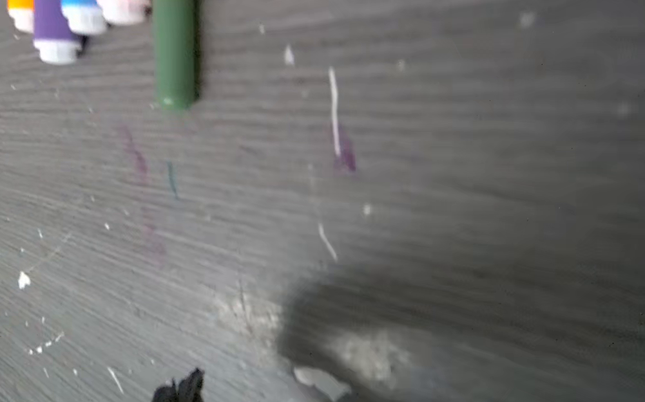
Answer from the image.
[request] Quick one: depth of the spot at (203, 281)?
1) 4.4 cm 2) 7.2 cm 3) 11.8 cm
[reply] 3) 11.8 cm
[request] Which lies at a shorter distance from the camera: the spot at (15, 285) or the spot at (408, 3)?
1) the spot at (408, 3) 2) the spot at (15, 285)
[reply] 1) the spot at (408, 3)
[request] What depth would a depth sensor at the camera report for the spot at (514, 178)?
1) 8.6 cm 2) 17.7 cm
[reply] 1) 8.6 cm
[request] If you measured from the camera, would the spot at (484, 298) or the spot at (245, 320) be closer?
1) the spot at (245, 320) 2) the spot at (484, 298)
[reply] 2) the spot at (484, 298)
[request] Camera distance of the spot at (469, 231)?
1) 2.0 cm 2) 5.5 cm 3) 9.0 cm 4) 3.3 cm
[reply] 3) 9.0 cm
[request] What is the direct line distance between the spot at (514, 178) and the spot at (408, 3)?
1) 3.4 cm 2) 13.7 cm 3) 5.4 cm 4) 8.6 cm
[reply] 1) 3.4 cm
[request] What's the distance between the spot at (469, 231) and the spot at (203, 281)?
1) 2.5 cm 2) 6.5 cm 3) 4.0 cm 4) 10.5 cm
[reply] 2) 6.5 cm
